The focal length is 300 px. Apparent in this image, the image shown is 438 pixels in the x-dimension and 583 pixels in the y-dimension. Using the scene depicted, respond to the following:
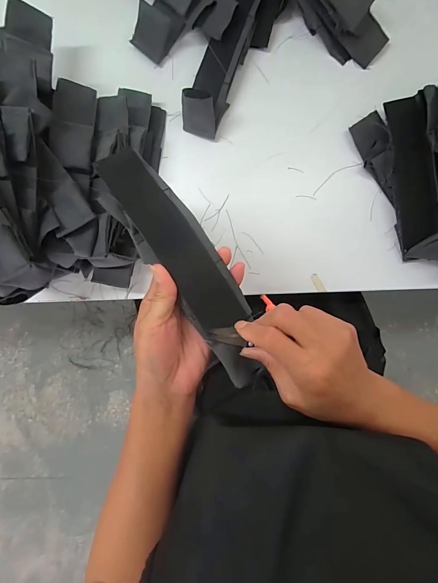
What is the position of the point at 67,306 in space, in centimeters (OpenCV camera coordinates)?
(-60.6, 5.6, 121.2)

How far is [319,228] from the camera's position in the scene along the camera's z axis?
0.391 metres

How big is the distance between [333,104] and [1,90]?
14.86 inches

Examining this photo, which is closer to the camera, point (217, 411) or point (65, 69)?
point (217, 411)

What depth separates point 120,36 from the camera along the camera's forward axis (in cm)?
37.3

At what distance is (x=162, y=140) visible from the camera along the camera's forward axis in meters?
0.387

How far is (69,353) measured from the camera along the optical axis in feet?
4.230

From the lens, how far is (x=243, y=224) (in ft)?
1.294

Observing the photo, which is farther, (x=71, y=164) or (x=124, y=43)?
(x=124, y=43)

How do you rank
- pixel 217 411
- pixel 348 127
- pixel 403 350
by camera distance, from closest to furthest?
pixel 217 411 < pixel 348 127 < pixel 403 350

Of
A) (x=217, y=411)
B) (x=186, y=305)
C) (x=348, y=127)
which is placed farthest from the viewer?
(x=348, y=127)

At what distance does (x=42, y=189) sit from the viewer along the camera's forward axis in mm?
324

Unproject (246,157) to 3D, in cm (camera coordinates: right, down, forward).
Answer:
(3.7, -17.9, 38.2)

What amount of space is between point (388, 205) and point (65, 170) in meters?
0.393

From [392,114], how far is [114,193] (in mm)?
348

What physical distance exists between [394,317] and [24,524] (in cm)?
190.1

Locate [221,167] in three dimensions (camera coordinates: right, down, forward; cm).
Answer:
(0.3, -16.6, 38.6)

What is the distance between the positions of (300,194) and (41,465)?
1613 mm

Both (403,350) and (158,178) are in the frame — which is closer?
(158,178)

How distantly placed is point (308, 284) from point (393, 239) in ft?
0.406

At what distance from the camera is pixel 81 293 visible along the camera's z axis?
421 millimetres

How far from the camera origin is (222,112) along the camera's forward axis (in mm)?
368

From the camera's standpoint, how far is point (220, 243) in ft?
1.305
